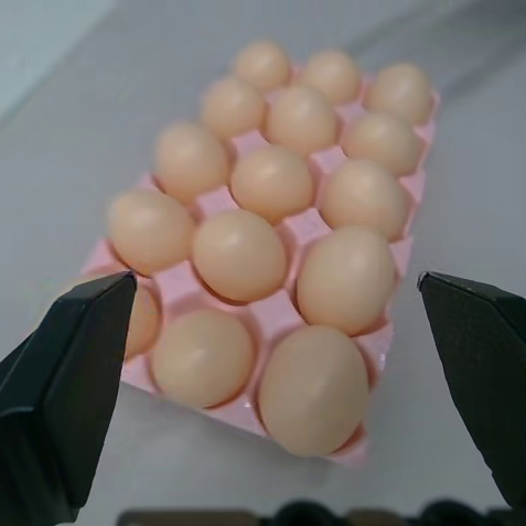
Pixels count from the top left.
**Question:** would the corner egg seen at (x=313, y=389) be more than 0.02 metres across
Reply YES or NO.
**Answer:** YES

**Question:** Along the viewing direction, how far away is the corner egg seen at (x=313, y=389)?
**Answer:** Approximately 142 millimetres.

